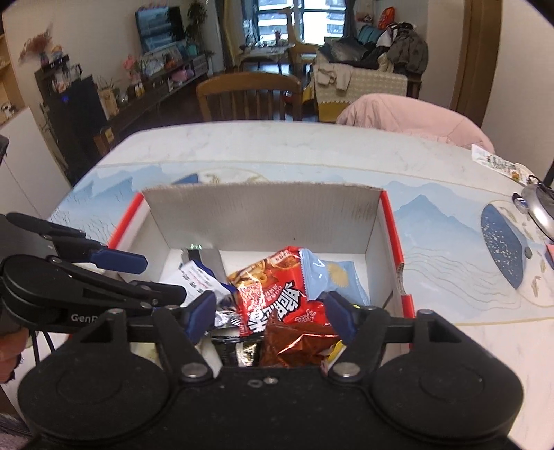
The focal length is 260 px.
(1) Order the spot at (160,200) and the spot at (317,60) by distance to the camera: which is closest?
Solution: the spot at (160,200)
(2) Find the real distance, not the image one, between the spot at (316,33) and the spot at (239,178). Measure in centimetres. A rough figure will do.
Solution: 470 cm
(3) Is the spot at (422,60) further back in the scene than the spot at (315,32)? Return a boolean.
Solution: false
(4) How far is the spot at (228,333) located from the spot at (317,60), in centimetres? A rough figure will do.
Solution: 265 cm
